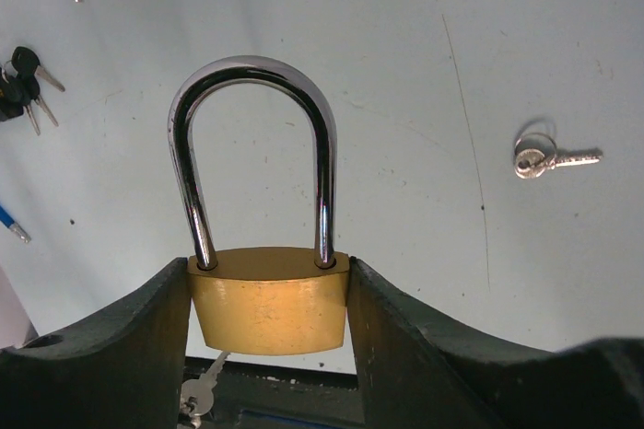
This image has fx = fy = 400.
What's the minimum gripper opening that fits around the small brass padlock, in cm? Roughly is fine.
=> 5
